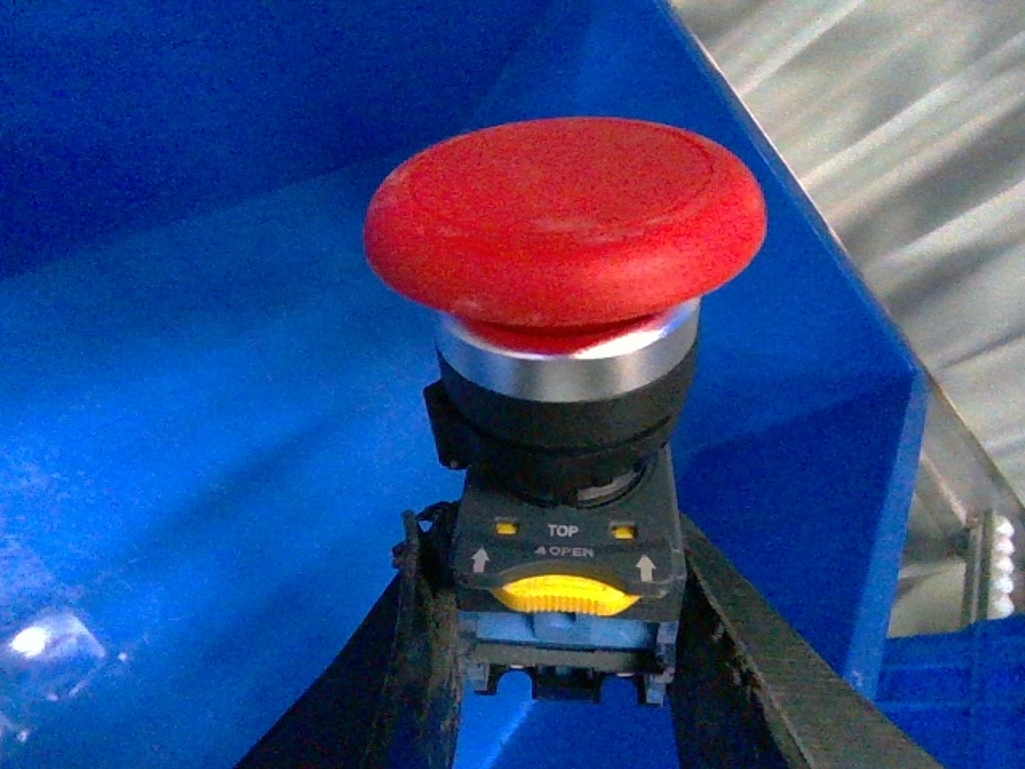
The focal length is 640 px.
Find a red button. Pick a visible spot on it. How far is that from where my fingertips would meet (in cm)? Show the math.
Where the fingertips would meet: at (563, 535), depth: about 10.0 cm
Red button: at (564, 225), depth: about 6.2 cm
Ahead = object depth - fingertip depth = 6.2 - 10.0 = -3.8 cm
Right of the fingertips: about -0.3 cm
Down from the fingertips: about -3.9 cm
Straight-line distance = sqrt(ahead^2 + right^2 + down^2) = sqrt((-3.8)^2 + (-0.3)^2 + (-3.9)^2) = 5.5 cm
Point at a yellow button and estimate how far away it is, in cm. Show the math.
Position in the image: (553, 591)
Opposite edges: (494, 592), (638, 598)
Apparent span = sqrt((638 - 494)^2 + (598 - 592)^2) = 144 px
Physical span: about 1.7 cm
Depth = focal length * physical span / apparent span = 640 * 1.7 / 144 = 7.6 cm
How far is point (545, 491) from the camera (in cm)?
7.7
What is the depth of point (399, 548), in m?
0.09
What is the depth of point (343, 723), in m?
0.06
